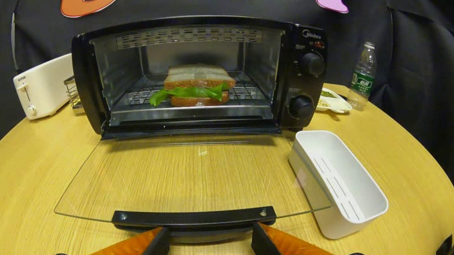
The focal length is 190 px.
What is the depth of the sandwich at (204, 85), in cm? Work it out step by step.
Real span ≈ 9.4 cm
Edge pixels: (163, 85), (234, 85)
Span in the image = 234 − 163 = 71 px
Distance = focal length × real span / span in the image = 190 × 9.4 / 71 = 25.2 cm
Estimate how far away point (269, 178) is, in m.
0.215
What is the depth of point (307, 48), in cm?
18.1
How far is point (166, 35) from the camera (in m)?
0.229
